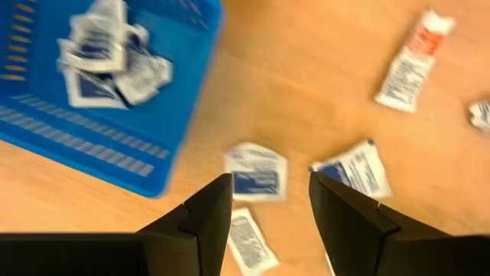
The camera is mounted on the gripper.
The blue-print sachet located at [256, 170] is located 3 in from the end effector's fingertips.
